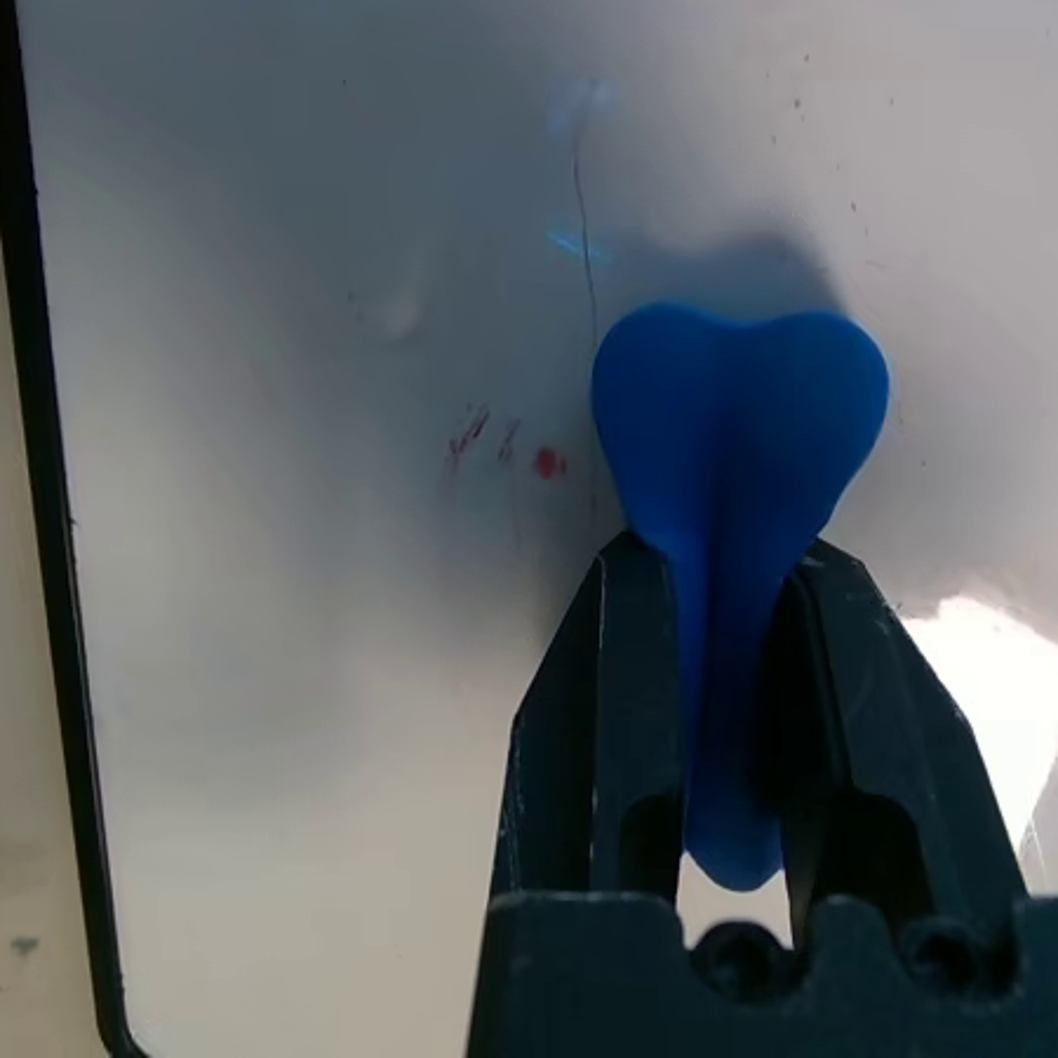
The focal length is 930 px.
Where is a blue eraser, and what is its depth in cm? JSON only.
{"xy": [734, 436], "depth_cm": 10.9}
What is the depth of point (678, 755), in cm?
8.2
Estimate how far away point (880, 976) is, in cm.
6.1
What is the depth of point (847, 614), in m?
0.100
